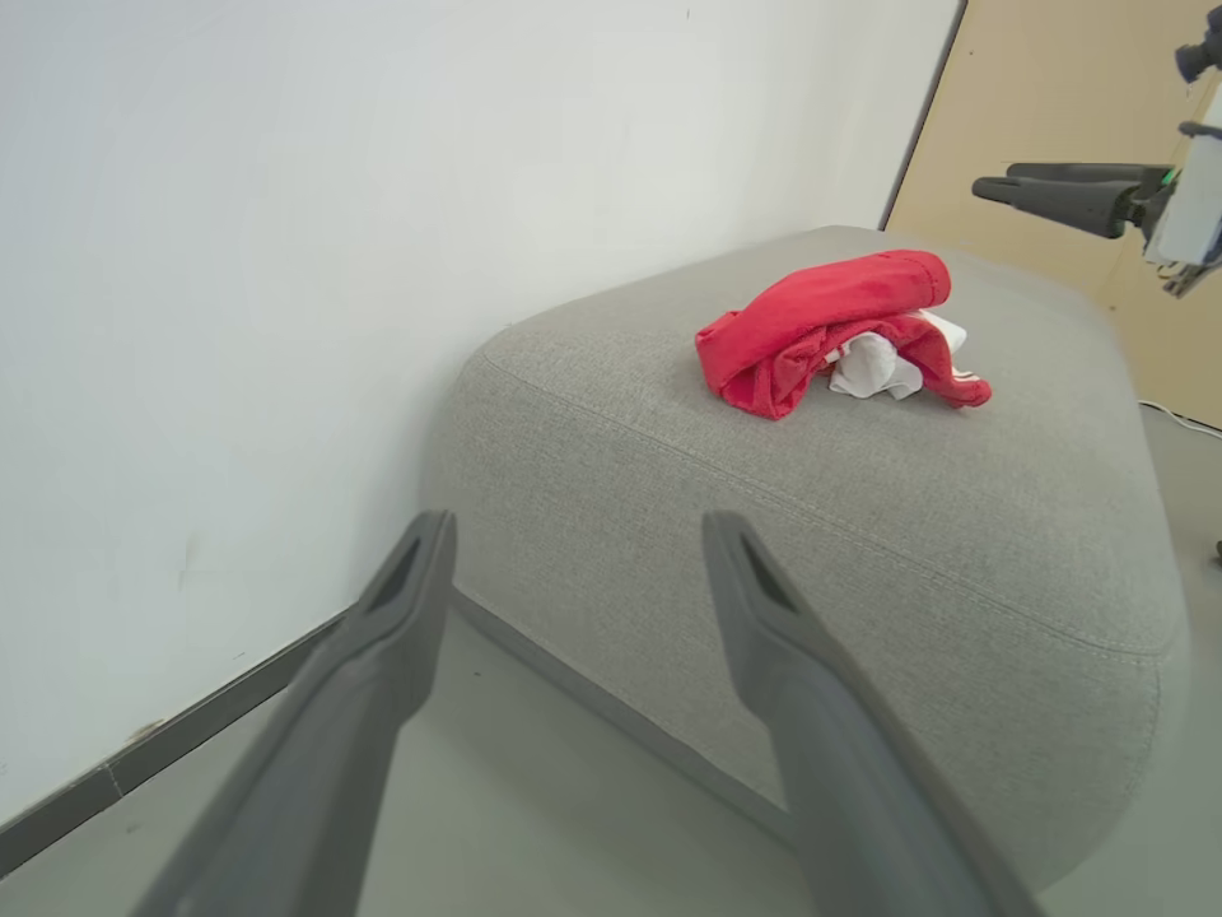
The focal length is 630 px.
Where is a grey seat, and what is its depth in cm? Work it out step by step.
Position in the image: (797, 508)
Edge pixels: (439, 406), (1189, 629)
Size in the image = √((1189 − 439)² + (629 − 406)²) = 782 px
Actual size ≈ 52.0 cm
Distance from the camera = focal length × actual size ÷ size in the image = 630 × 52.0 ÷ 782 = 41.9 cm
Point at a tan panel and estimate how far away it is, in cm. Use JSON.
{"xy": [1053, 102], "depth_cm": 140.9}
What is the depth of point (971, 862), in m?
0.052
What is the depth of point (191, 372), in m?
0.389
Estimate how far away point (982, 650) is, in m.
0.333
